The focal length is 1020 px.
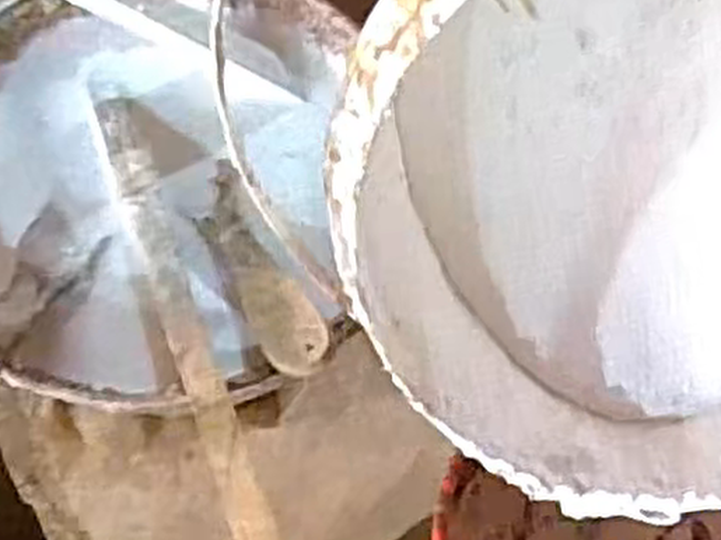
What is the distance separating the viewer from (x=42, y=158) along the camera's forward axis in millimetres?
574

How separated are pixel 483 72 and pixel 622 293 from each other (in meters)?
0.130

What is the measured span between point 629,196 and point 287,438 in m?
0.210

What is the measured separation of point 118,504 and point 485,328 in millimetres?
215

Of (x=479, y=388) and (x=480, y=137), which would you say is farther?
(x=480, y=137)

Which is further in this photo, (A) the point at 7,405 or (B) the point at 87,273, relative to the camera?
(A) the point at 7,405

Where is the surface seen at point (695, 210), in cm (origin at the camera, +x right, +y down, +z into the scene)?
(15.5, -2.7, 46.1)

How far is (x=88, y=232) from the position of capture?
551mm

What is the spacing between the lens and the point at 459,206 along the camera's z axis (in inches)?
18.51

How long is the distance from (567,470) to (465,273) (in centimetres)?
9.9

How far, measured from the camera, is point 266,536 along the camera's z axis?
42.7cm

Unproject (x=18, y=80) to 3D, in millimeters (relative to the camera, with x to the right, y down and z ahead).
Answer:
(-198, -111, 597)

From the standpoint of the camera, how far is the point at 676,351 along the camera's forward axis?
445 millimetres

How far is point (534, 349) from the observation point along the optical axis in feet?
1.466

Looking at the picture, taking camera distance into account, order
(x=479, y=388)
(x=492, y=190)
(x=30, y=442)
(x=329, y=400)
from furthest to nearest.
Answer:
(x=30, y=442) > (x=329, y=400) > (x=492, y=190) > (x=479, y=388)

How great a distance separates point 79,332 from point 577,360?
10.06 inches

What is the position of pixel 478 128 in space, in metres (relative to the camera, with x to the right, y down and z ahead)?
(0.057, -0.068, 0.483)

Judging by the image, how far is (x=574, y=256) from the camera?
45.8cm

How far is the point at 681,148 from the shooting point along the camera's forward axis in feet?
1.562

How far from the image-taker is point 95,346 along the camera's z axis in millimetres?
531

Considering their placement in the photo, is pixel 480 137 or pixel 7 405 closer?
pixel 480 137

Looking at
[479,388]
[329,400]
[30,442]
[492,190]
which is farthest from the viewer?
[30,442]

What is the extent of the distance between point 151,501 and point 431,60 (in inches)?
10.32
